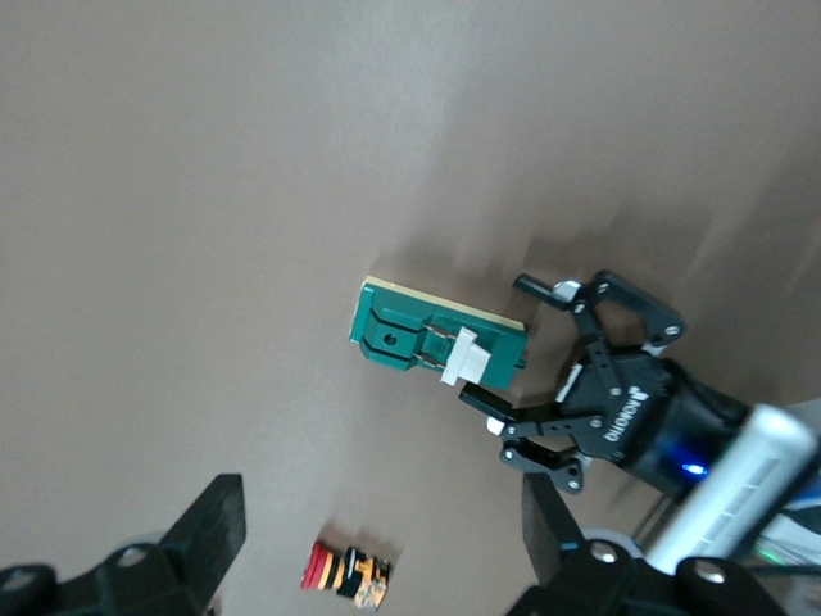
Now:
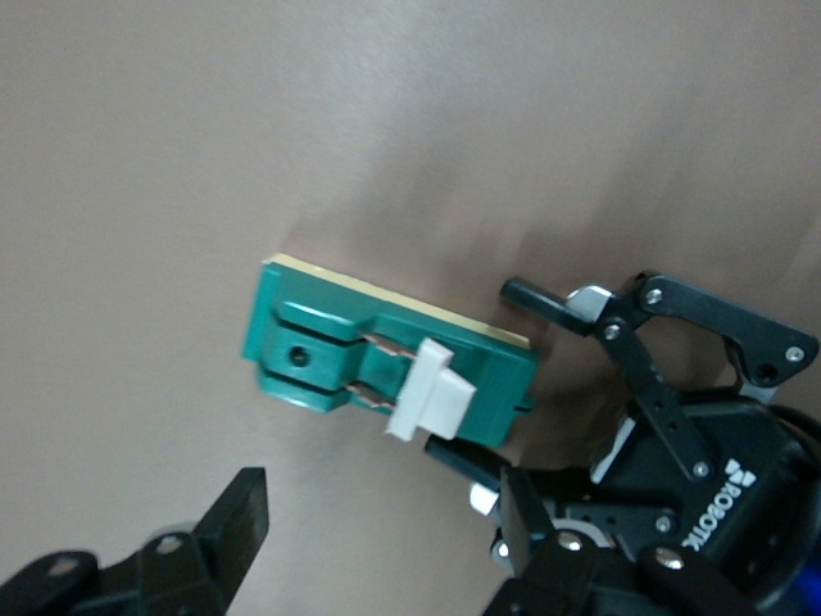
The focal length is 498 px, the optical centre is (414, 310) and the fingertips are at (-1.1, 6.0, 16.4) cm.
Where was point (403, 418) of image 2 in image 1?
[450, 372]
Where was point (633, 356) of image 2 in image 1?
[588, 324]
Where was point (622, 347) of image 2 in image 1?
[583, 318]
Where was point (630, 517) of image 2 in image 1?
[578, 423]
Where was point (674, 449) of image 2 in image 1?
[603, 380]
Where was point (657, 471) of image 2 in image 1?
[592, 393]
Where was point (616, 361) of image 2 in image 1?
[578, 326]
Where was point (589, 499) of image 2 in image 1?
[555, 418]
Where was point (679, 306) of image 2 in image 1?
[617, 295]
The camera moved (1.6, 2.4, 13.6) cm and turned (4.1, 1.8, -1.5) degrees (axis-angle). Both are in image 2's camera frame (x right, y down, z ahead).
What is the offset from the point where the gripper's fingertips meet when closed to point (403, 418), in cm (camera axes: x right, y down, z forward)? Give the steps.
Same point in image 1: (450, 372)
Lens distortion: small
With the camera's turn undone = (450, 372) rotated by (-4.1, -1.8, 1.5) degrees = (433, 409)
Disparity in x = 433 − 403 = 30 px
Pixels from centre = 433 − 414 = 19 px
Depth = (focal length × move right − pixels from centre × move ahead) ÷ disparity = (498 × 1.6 − 19 × 13.6) ÷ 30 = (796.8 − 258.4) ÷ 30 = 538.4 ÷ 30 = 17.9 cm
Right of the camera = (x − centre x) × depth ÷ focal length = (403 − 414) × 17.9 ÷ 498 = -0.4 cm
Down from the camera = (y − centre y) × depth ÷ focal length = (418 − 310) × 17.9 ÷ 498 = 3.9 cm
From the fingertips = (right, down, depth) − fingertips = (-0.4, 3.9, 17.9) − (-1.1, 6.0, 16.4) = (0.7, -2.1, 1.5) cm
If I closed now, would that point be between the fingertips? no
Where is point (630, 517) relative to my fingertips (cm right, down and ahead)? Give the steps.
Same point in image 1: (578, 423)
Lens distortion: small
With the camera's turn undone = (578, 423) rotated by (-4.1, -1.8, 1.5) degrees = (560, 464)
Disparity in x = 560 − 630 = -70 px
Pixels from centre = 560 − 414 = 146 px
Depth = (focal length × move right − pixels from centre × move ahead) ÷ disparity = (498 × 1.6 − 146 × 13.6) ÷ (-70) = (796.8 − 1985.6) ÷ (-70) = -1188.8 ÷ (-70) = 17.0 cm
Right of the camera ≈ 7.5 cm
Down from the camera ≈ 7.2 cm
From the fingertips = (right, down, depth) − fingertips = (7.5, 7.2, 17.0) − (-1.1, 6.0, 16.4) = (8.6, 1.2, 0.6) cm
If I closed now, would that point be between the fingertips? no
